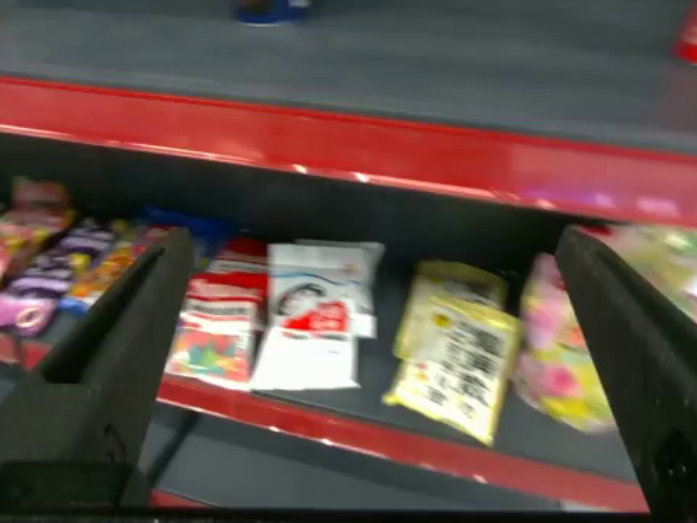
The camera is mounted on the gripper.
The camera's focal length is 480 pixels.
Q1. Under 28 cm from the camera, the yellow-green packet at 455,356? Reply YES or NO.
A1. NO

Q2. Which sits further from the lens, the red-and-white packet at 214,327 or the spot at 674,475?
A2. I think the red-and-white packet at 214,327.

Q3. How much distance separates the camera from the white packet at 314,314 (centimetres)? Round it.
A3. 67 cm.

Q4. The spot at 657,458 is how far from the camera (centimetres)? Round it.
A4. The spot at 657,458 sits about 9 cm away.

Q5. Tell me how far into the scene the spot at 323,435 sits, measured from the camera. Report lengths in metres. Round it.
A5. The camera is 0.62 m from the spot at 323,435.

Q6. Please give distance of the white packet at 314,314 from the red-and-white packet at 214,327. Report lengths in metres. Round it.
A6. I get 0.14 m.

